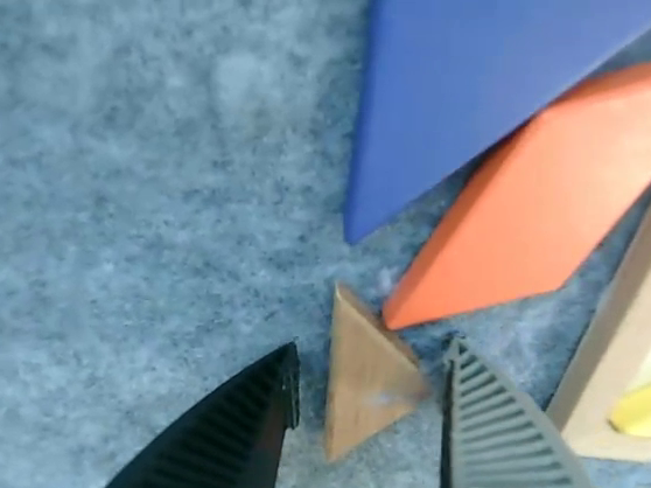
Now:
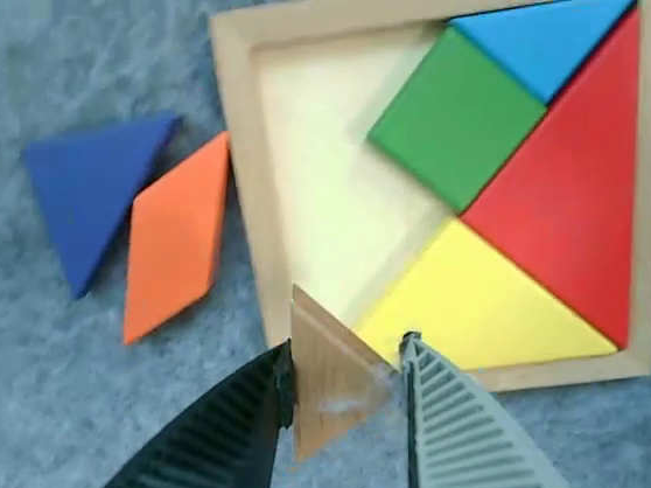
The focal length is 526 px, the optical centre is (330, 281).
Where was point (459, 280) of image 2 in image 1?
out of view
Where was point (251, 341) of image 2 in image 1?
[537, 350]
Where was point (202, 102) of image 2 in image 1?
out of view
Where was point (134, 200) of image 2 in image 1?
[540, 115]
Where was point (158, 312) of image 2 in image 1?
[467, 297]
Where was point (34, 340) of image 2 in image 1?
[221, 274]
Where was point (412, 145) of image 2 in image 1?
out of view
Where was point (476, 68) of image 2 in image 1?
out of view
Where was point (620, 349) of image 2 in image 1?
out of view
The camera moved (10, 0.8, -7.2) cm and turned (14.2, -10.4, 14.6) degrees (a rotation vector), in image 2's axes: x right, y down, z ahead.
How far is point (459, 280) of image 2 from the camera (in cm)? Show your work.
Same point in image 1: out of view, so can't triangulate
Depth by eye ≈ 15.5 cm
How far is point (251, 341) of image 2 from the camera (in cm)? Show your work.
Same point in image 1: (537, 350)
Lens distortion: small
Without the rotation = (537, 350) rotated by (-14.2, 10.4, -14.6) degrees = (704, 425)
Parallax in x = 704 − 251 = 453 px
Pixels from centre = 704 − 330 = 374 px
Depth = (focal length × move right − pixels from centre × move ahead) ÷ parallax = (526 × 10 − 374 × (-7.2)) ÷ 453 = (5260 − (-2692.8)) ÷ 453 = 7952.8 ÷ 453 = 17.6 cm
